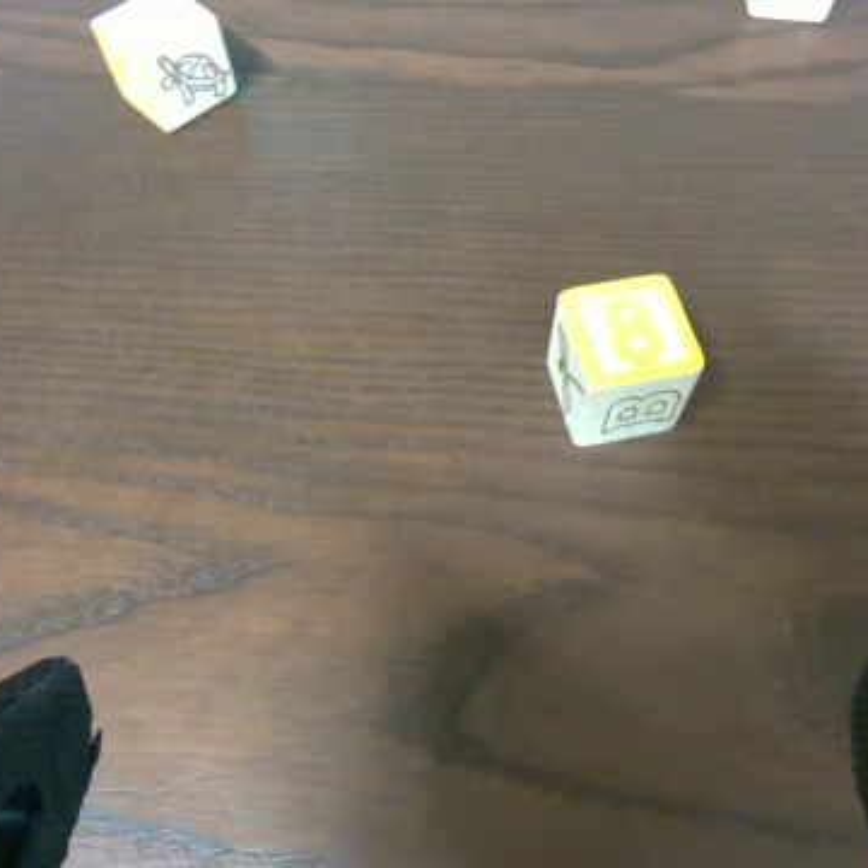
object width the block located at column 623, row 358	3.9 cm
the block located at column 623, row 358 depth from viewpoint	18.8 cm
